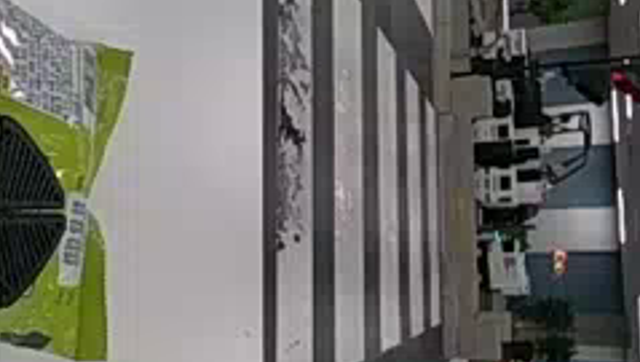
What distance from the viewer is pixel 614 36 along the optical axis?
12.882 meters

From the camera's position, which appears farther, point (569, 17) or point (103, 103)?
point (569, 17)

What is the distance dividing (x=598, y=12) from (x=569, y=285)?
6106mm

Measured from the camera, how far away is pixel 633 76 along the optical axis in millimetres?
5933

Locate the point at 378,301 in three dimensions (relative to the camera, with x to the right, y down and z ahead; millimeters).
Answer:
(370, 795, 3871)

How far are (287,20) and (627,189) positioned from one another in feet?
38.000

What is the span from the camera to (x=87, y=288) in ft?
1.011

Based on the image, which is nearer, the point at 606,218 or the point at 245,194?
the point at 245,194

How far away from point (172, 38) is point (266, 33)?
2070mm

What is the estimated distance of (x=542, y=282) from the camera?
13.727 metres

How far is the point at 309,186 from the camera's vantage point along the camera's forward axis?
2.801 meters

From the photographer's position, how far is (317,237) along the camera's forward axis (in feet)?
9.335

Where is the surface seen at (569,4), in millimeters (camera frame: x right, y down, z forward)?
(5534, -3981, 14119)

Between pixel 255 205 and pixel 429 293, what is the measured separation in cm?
530.8

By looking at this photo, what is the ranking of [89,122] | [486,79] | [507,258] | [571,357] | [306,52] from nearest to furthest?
[89,122] < [306,52] < [486,79] < [507,258] < [571,357]

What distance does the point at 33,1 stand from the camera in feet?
0.969

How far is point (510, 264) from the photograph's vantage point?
8884 millimetres

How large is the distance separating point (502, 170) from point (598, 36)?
677.8 centimetres

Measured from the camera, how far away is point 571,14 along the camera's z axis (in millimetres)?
14105

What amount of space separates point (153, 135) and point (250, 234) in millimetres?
156

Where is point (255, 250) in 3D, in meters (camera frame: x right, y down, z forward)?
(-0.060, 0.063, 0.522)

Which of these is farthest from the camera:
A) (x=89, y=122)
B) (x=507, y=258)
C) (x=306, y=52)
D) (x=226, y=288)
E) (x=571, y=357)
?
(x=571, y=357)

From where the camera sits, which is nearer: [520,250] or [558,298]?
[520,250]
